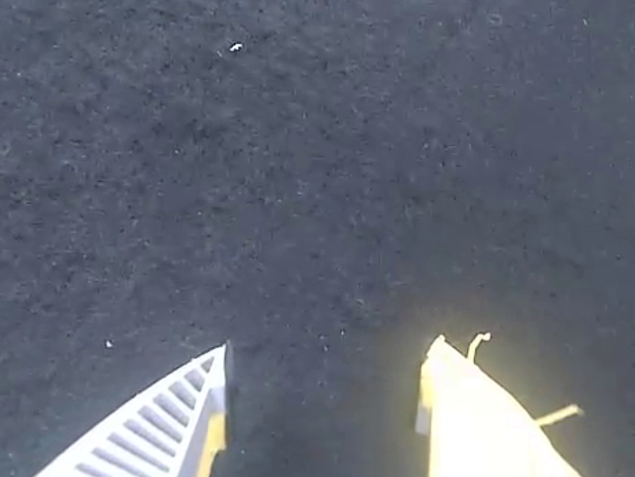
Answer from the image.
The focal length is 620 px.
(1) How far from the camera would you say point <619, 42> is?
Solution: Approx. 27.1cm.
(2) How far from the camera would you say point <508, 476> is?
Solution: Approx. 8.9cm.
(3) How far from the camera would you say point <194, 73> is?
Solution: Approx. 19.1cm.
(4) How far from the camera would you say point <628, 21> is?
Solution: Approx. 27.7cm.
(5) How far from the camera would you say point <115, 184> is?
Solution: Approx. 17.3cm.
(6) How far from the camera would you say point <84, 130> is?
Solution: Approx. 17.3cm.
